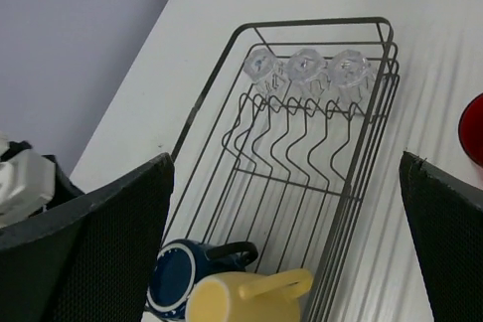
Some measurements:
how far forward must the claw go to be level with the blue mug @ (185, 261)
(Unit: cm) around 7 cm
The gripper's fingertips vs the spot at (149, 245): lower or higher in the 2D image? higher
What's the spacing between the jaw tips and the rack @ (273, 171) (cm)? around 41 cm
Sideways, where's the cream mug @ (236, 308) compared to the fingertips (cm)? 5 cm to the left
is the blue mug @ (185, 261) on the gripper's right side nope
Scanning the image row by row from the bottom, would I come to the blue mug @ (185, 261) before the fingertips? yep
